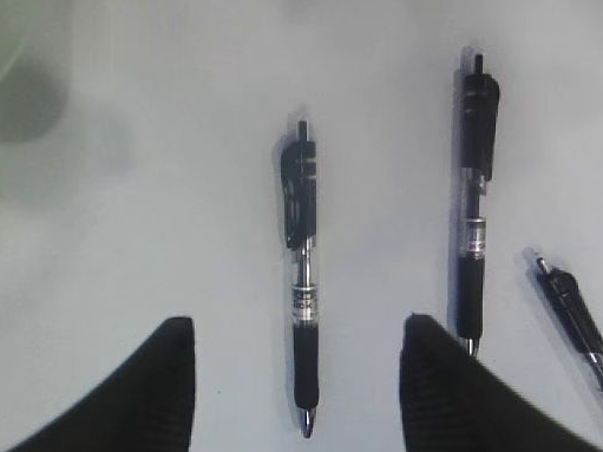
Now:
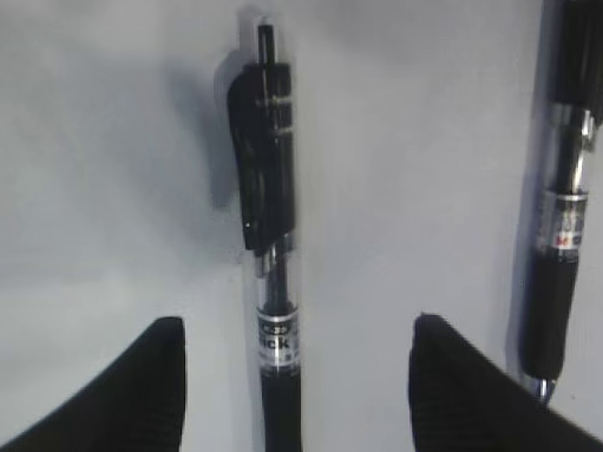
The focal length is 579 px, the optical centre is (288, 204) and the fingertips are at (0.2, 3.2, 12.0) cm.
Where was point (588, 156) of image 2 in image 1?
[483, 197]
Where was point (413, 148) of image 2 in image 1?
[385, 191]
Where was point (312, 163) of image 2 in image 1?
[326, 199]
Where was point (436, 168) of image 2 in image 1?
[398, 203]
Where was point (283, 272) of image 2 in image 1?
[309, 259]
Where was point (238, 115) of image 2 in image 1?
[285, 168]
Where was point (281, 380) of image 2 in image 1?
[306, 331]
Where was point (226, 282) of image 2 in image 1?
[272, 269]
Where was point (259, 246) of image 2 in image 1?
[294, 245]
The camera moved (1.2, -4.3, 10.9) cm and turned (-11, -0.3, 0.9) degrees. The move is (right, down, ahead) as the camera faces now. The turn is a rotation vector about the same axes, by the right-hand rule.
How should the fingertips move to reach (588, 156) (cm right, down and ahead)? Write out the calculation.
In image 1: (483, 197)
Lens distortion: small
With the camera's turn undone = (483, 197) rotated by (11, 0.3, -0.9) degrees = (490, 81)
Shift in x = 490 − 588 = -98 px
Pixels from centre = 490 − 288 = 202 px
Depth = (focal length × move right − pixels from centre × move ahead) ÷ shift = (579 × 1.2 − 202 × 10.9) ÷ (-98) = (694.8 − 2201.8) ÷ (-98) = -1507 ÷ (-98) = 15.4 cm
Right of the camera = (x − centre x) × depth ÷ focal length = (588 − 288) × 15.4 ÷ 579 = 8.0 cm
Down from the camera = (y − centre y) × depth ÷ focal length = (156 − 204) × 15.4 ÷ 579 = -1.3 cm
Offset = (right, down, depth) − fingertips = (8.0, -1.3, 15.4) − (0.2, 3.2, 12.0) = (7.8, -4.5, 3.4) cm
Is that point where the fingertips would close? no
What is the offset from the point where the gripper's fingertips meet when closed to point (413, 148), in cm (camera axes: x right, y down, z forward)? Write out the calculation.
In image 1: (385, 191)
Lens distortion: small
With the camera's turn undone = (385, 191) rotated by (11, 0.3, -0.9) degrees = (389, 76)
Shift in y = 76 − 148 = -72 px
Pixels from centre = 76 − 204 = -128 px
Depth = (focal length × move down − pixels from centre × move ahead) ÷ shift = (579 × (-4.3) − (-128) × 10.9) ÷ (-72) = (-2489.7 − (-1395.2)) ÷ (-72) = -1094.5 ÷ (-72) = 15.2 cm
Right of the camera = (x − centre x) × depth ÷ focal length = (413 − 288) × 15.2 ÷ 579 = 3.3 cm
Down from the camera = (y − centre y) × depth ÷ focal length = (148 − 204) × 15.2 ÷ 579 = -1.5 cm
Offset = (right, down, depth) − fingertips = (3.3, -1.5, 15.2) − (0.2, 3.2, 12.0) = (3.1, -4.7, 3.2) cm
Is that point where the fingertips would close? no
